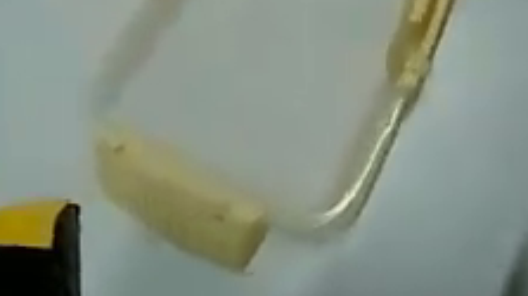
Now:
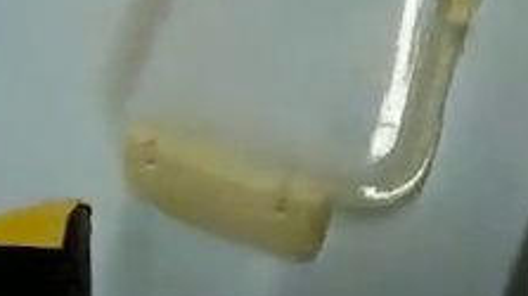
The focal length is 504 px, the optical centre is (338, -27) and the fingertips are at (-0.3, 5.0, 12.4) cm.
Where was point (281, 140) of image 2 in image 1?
[237, 163]
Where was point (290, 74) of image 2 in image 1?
[254, 107]
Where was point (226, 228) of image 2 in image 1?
[174, 231]
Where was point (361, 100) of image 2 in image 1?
[311, 139]
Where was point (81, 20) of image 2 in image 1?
[83, 35]
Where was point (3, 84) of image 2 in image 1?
[7, 82]
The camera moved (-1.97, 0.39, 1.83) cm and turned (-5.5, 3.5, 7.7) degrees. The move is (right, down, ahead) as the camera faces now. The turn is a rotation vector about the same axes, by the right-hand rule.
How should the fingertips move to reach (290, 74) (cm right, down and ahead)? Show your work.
Same point in image 1: (254, 107)
Lens distortion: small
With the camera's turn undone = (254, 107) rotated by (5.5, -3.5, -7.7) degrees = (240, 70)
Parallax in x = 240 - 290 = -50 px
Pixels from centre = 240 - 338 = -98 px
Depth = (focal length · move right - pixels from centre · move ahead) / parallax = (504 · (-1.97) - (-98) · 1.83) / (-50) = (-992.88 - (-179.34)) / (-50) = -813.54 / (-50) = 16.3 cm
Right of the camera = (x - centre x) · depth / focal length = (290 - 338) · 16.3 / 504 = -1.6 cm
Down from the camera = (y - centre y) · depth / focal length = (74 - (-27)) · 16.3 / 504 = 3.3 cm
Offset = (right, down, depth) - fingertips = (-1.6, 3.3, 16.3) - (-0.3, 5.0, 12.4) = (-1.3, -1.7, 3.9) cm
Between the fingers? no
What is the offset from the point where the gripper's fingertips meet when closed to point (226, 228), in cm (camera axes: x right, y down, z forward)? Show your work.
Same point in image 1: (174, 231)
Lens distortion: too large to triangulate
Depth ≈ 13.2 cm
Right of the camera ≈ -3.3 cm
Down from the camera ≈ 7.5 cm
Offset = (right, down, depth) - fingertips = (-3.3, 7.5, 13.2) - (-0.3, 5.0, 12.4) = (-3.0, 2.5, 0.8) cm
Between the fingers? no
